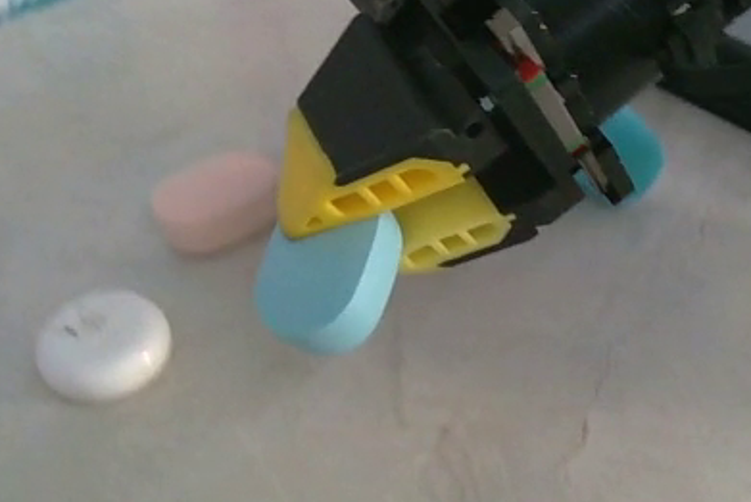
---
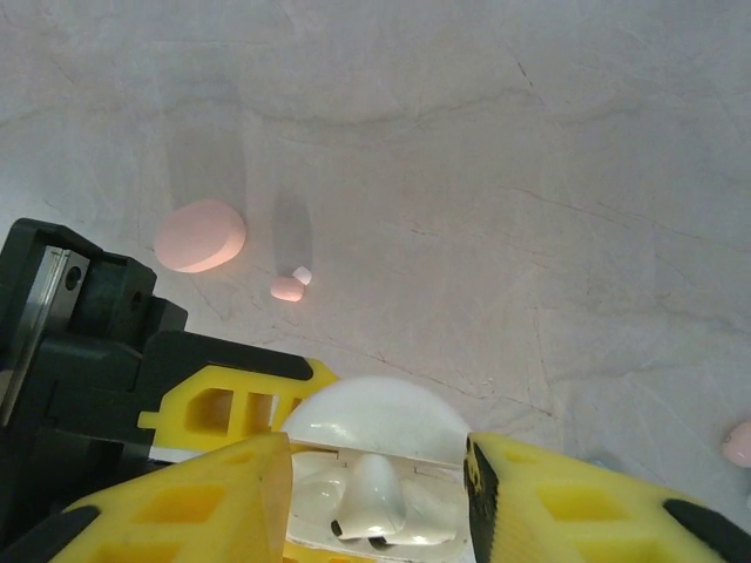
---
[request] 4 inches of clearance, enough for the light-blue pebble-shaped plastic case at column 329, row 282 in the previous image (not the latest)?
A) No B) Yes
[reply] B
